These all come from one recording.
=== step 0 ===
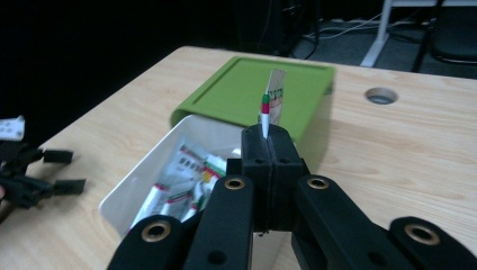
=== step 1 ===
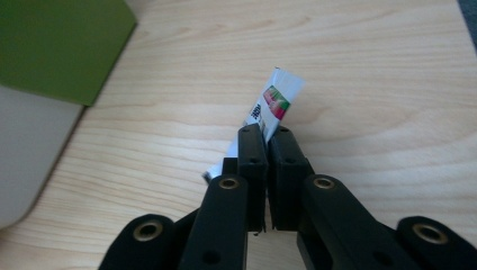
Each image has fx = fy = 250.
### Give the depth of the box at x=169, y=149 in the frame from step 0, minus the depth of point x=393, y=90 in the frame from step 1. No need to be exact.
0.11 metres

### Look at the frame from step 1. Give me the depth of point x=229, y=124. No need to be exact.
Approx. 0.18 metres

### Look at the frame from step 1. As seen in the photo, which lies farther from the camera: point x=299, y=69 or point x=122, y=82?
Point x=122, y=82

